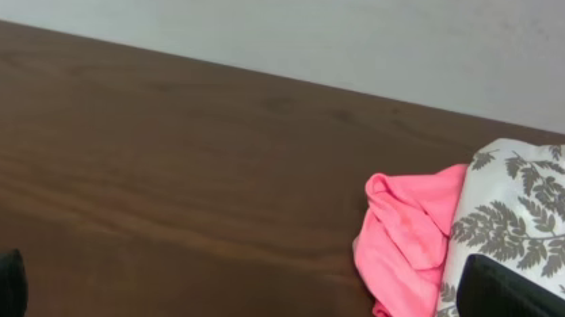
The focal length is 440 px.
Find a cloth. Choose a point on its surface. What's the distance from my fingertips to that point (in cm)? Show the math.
Where the fingertips would meet: pixel (240, 288), depth ≈ 9.5 cm
Cloth: pixel (400, 244), depth ≈ 31.8 cm
Forward = object depth − fingertip depth = 31.8 − 9.5 = 22.3 cm
Right of the fingertips ≈ 11.6 cm
Down from the fingertips ≈ 5.1 cm
Straight-line distance = √(forward² + right² + down²) = √(22.3² + 11.6² + 5.1²) = 25.6 cm
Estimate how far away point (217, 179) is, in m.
0.401
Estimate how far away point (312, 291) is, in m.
0.311
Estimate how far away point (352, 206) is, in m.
0.401
